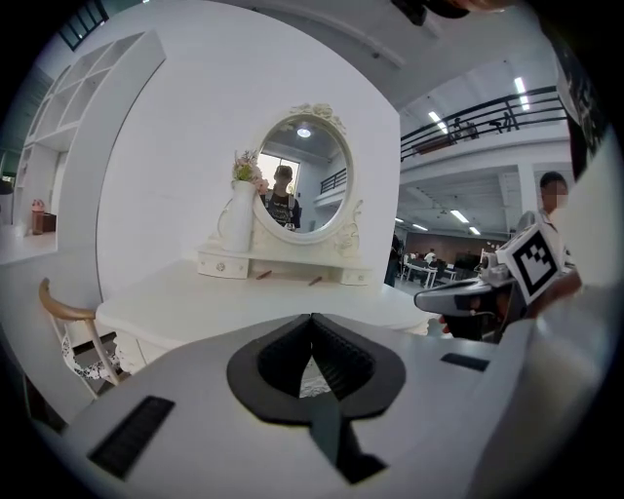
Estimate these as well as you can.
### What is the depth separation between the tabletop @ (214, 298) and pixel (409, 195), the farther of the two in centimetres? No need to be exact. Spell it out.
three hundred three centimetres

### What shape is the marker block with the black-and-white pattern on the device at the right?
The marker block is shaped like a cube.

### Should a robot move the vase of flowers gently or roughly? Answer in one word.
Gently

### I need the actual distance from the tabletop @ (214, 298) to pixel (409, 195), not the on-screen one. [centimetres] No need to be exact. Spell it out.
four hundred forty centimetres

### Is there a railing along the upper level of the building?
Yes, a dark railing runs along the upper level.

